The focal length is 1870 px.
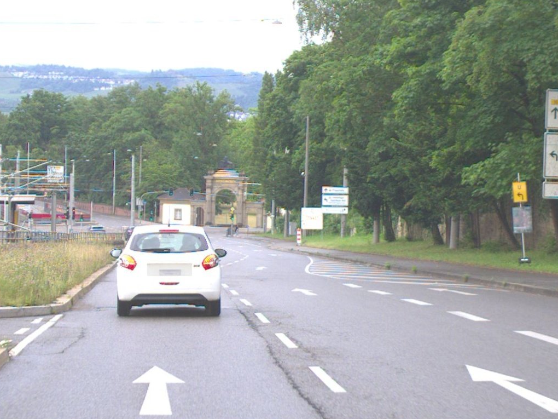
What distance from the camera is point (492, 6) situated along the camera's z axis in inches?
2526

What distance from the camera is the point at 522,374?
18315 millimetres

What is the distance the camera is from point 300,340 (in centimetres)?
2359

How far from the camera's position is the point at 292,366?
19349mm

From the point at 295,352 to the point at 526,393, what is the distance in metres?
5.59

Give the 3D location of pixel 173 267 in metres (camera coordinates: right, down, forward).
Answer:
(-1.63, 0.88, 28.97)

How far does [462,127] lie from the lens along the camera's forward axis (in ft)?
249

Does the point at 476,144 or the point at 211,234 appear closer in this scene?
the point at 211,234

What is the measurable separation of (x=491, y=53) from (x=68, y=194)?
22727 mm

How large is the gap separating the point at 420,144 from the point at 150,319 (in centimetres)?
4935

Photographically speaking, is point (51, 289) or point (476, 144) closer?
point (51, 289)

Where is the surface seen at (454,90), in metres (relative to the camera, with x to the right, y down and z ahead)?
(6.51, -4.36, 69.55)

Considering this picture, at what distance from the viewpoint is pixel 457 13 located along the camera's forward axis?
65207mm

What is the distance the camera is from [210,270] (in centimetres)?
2903

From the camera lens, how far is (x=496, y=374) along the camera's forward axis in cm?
1842

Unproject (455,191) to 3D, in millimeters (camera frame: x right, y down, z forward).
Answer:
(7182, -714, 76103)

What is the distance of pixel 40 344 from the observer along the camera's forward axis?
22.5m

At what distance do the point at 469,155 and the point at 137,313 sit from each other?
42174mm

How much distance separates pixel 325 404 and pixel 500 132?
50.2 m

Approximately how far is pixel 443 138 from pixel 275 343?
54.0 metres
